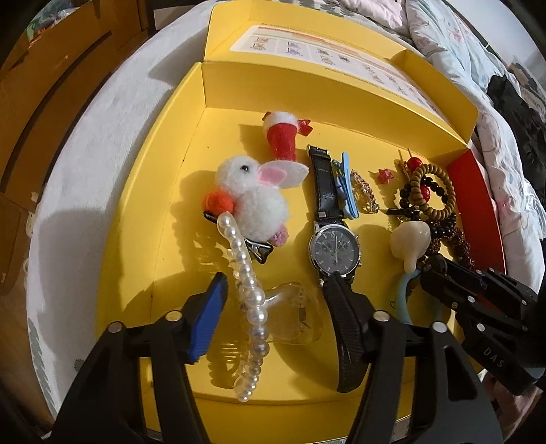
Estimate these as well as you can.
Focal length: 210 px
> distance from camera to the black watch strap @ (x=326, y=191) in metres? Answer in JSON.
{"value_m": 0.152}
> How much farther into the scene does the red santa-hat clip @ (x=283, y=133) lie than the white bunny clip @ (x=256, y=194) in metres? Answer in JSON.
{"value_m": 0.032}
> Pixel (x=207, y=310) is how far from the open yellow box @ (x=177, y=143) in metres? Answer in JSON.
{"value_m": 0.118}
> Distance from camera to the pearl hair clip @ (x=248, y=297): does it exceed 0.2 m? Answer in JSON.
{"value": false}
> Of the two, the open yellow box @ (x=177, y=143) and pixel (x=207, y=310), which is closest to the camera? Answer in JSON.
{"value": "pixel (x=207, y=310)"}
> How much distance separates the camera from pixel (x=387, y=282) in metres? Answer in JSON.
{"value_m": 0.142}
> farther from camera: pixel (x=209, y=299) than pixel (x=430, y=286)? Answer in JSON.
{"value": false}
